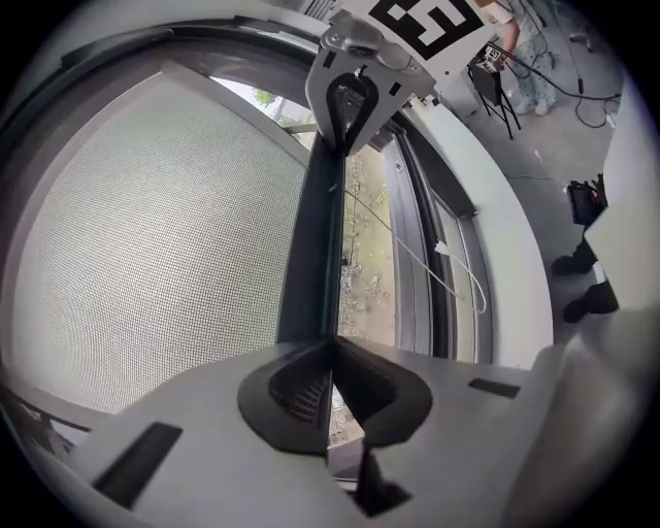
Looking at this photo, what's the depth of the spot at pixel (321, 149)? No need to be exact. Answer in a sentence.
Seen from the camera, the spot at pixel (321, 149) lies at a depth of 146 millimeters.
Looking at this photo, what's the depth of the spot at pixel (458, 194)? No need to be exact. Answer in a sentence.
Seen from the camera, the spot at pixel (458, 194) lies at a depth of 595 millimeters.
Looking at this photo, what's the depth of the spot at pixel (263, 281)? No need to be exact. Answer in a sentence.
Seen from the camera, the spot at pixel (263, 281) lies at a depth of 356 millimeters.
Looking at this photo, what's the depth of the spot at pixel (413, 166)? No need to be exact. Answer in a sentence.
Seen from the camera, the spot at pixel (413, 166) lies at a depth of 316 millimeters.
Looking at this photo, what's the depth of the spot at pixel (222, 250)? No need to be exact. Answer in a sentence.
Seen from the camera, the spot at pixel (222, 250) lies at a depth of 292 millimeters.
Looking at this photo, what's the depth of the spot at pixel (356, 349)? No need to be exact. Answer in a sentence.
Seen from the camera, the spot at pixel (356, 349) lies at a depth of 86 millimeters.
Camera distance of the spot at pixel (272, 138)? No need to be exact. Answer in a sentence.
From the lens, the spot at pixel (272, 138) is about 424 millimeters away.
